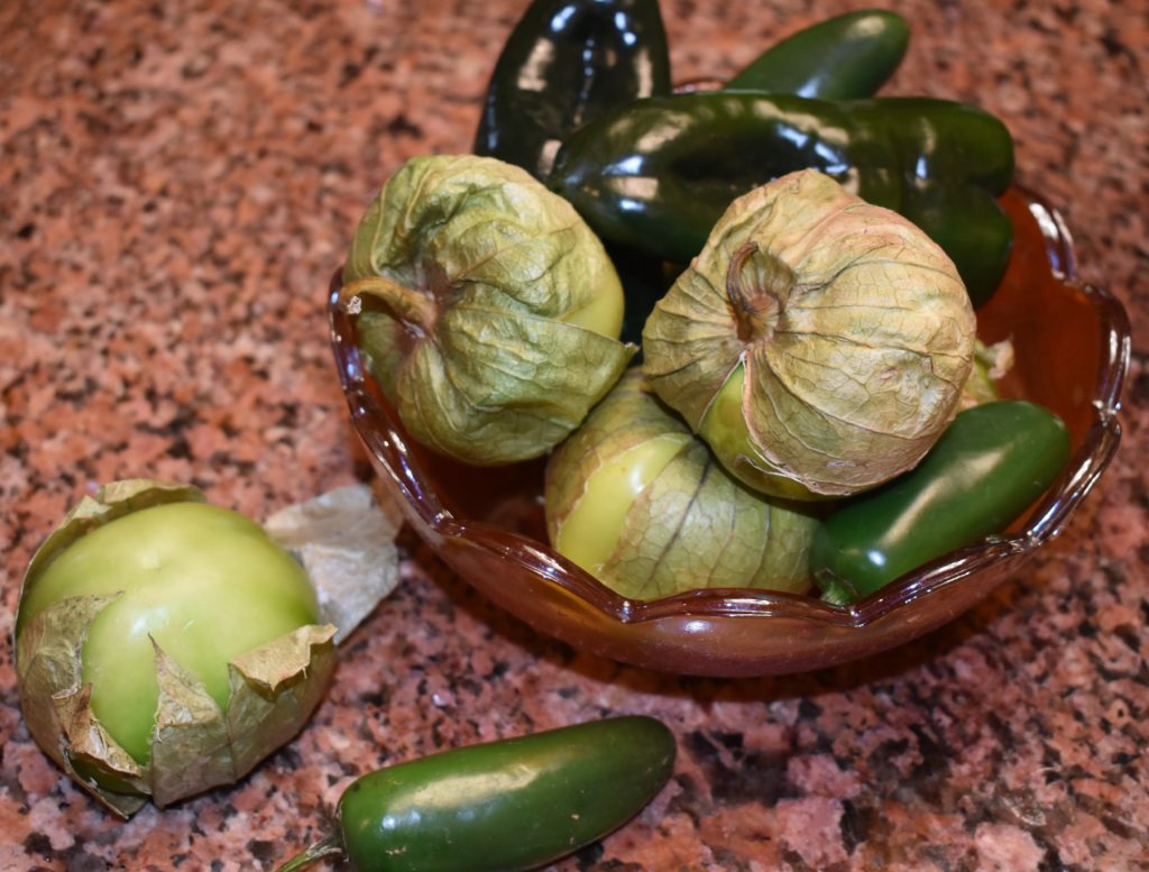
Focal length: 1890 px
How much is the width of the amber glass bowl at [765, 621]? A rough figure will do. 14 centimeters.
How wide does the papery tomatillo husk at [164, 644] measure? A rough figure will do. 6 centimeters.
Tell me how far into the scene the papery tomatillo husk at [164, 644] sits, measured from the camera. A rough figure will do. 37 centimeters.
